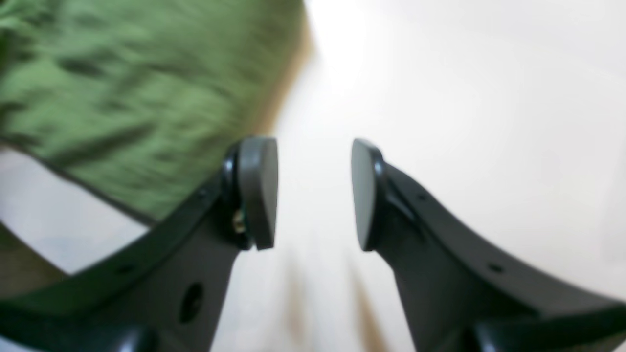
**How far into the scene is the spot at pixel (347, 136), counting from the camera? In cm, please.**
18.9 cm

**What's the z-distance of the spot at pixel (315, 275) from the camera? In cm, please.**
18.9 cm

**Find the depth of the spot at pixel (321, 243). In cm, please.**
18.9 cm

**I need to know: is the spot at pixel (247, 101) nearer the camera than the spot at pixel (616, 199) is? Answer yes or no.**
yes

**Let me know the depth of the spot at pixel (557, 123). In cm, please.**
20.5 cm

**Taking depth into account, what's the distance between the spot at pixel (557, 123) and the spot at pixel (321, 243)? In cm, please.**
20.4 cm

